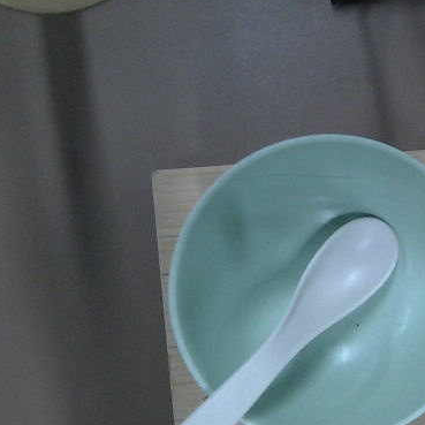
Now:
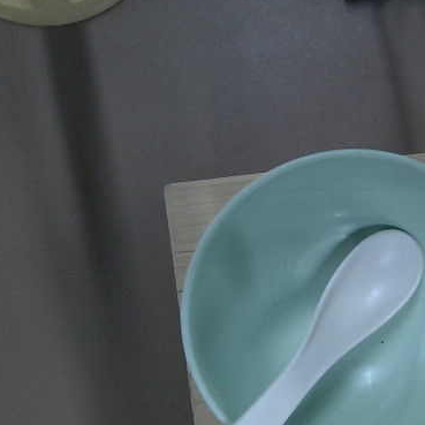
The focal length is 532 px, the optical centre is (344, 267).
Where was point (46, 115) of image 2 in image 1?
[38, 100]
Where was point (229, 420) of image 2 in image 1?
[210, 388]
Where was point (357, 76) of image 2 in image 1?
[341, 77]
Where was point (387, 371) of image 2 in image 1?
[361, 352]
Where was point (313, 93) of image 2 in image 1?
[299, 91]
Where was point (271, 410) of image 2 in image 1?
[250, 380]
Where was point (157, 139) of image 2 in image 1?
[146, 128]
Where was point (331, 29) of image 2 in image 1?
[318, 31]
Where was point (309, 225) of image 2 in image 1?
[292, 209]
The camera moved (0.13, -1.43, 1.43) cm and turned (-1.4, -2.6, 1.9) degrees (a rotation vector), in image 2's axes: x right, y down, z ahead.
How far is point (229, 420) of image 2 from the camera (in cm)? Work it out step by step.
In image 1: (210, 388)
Lens distortion: small
Corrected for the turn = (210, 388) rotated by (1.4, 2.6, -1.9) degrees = (240, 377)
Disparity in y = 377 − 420 = -43 px
Pixels from centre = 377 − 267 = 110 px
Depth = (focal length × move down − pixels from centre × move ahead) ÷ disparity = (532 × (-1.43) − 110 × 1.43) ÷ (-43) = (-760.76 − 157.3) ÷ (-43) = -918.06 ÷ (-43) = 21.4 cm
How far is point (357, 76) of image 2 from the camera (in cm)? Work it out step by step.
In image 1: (341, 77)
Lens distortion: small
Corrected for the turn = (341, 77) rotated by (1.4, 2.6, -1.9) degrees = (359, 62)
Disparity in y = 62 − 76 = -14 px
Pixels from centre = 62 − 267 = -205 px
Depth = (focal length × move down − pixels from centre × move ahead) ÷ disparity = (532 × (-1.43) − (-205) × 1.43) ÷ (-14) = (-760.76 − (-293.15)) ÷ (-14) = -467.61 ÷ (-14) = 33.4 cm
